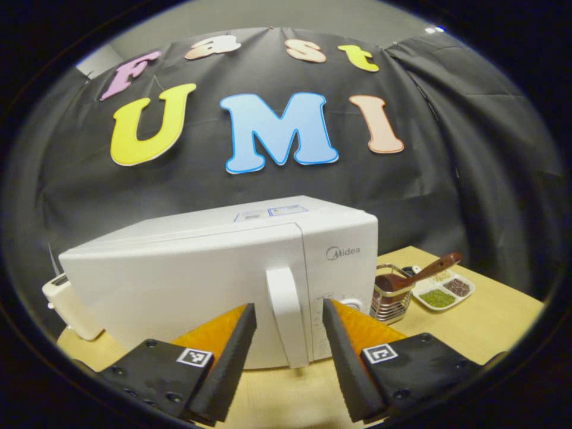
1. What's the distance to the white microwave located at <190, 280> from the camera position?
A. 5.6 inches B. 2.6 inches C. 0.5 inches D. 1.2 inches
A
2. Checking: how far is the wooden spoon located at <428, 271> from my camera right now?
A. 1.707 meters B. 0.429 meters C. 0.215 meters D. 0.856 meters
C
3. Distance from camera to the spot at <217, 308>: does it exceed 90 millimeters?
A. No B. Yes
B
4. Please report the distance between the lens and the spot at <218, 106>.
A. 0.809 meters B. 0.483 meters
B
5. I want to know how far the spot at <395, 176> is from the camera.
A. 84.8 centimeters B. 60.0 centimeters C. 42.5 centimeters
B
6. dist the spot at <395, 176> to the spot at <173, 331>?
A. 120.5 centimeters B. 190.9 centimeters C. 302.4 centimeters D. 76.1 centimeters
D
